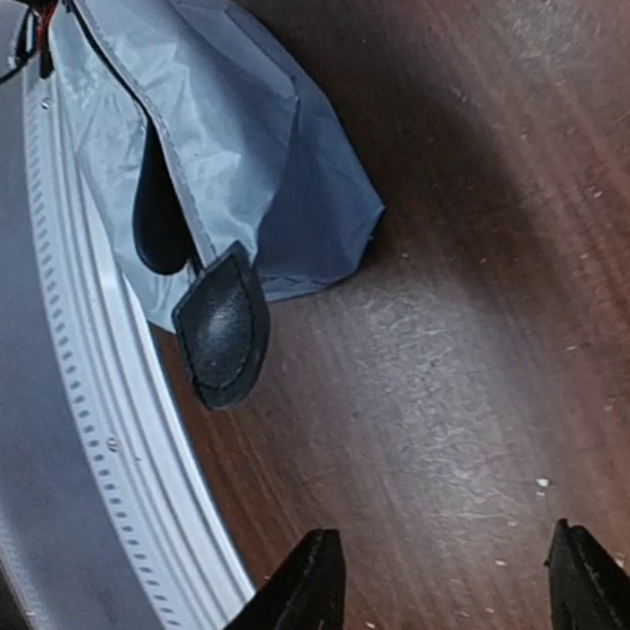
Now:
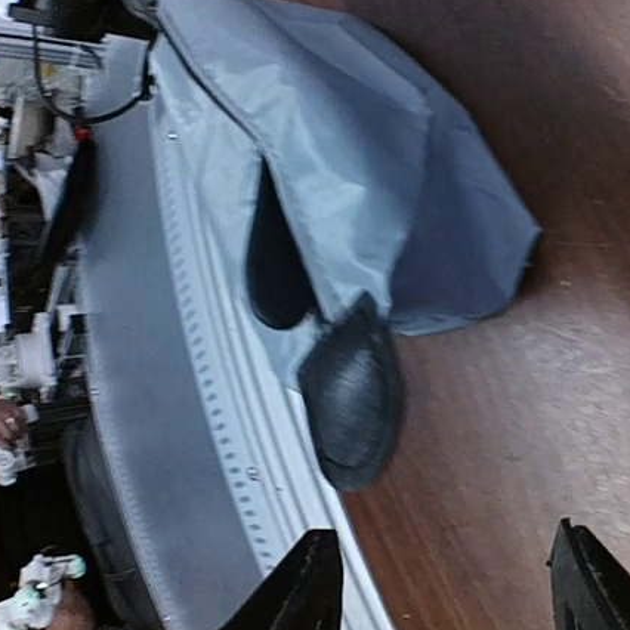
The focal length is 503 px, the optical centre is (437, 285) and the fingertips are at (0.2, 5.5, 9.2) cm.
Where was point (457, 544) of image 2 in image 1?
[310, 500]
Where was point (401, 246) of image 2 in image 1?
[269, 205]
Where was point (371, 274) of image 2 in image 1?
[243, 226]
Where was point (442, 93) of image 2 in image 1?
[309, 83]
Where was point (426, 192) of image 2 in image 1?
[290, 166]
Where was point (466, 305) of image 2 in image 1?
[318, 268]
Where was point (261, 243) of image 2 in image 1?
[146, 200]
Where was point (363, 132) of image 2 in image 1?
[242, 109]
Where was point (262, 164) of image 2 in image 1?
[151, 132]
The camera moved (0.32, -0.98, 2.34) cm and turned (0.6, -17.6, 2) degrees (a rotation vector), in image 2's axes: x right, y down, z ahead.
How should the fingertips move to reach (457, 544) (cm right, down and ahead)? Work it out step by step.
Same point in image 1: (310, 500)
Lens distortion: too large to triangulate
Depth: about 20.7 cm
Right of the camera: about 0.9 cm
Down from the camera: about 11.8 cm
From the fingertips = (right, down, depth) - fingertips = (0.9, 11.8, 20.7) - (0.2, 5.5, 9.2) = (0.7, 6.3, 11.5) cm
Would closing now pinch that exact spot? no
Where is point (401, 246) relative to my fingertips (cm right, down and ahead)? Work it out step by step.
Same point in image 1: (269, 205)
Lens distortion: too large to triangulate
Depth: about 10.6 cm
Right of the camera = (x - centre x) * depth / focal length = (401 - 437) * 10.6 / 503 = -0.8 cm
Down from the camera = (y - centre y) * depth / focal length = (246 - 285) * 10.6 / 503 = -0.8 cm
From the fingertips = (right, down, depth) - fingertips = (-0.8, -0.8, 10.6) - (0.2, 5.5, 9.2) = (-1.0, -6.3, 1.4) cm
Would closing now pinch that exact spot? no
